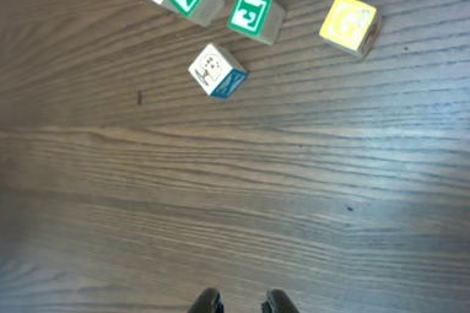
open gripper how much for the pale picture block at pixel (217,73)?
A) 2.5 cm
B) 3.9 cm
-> B
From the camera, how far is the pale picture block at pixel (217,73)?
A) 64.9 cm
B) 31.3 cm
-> B
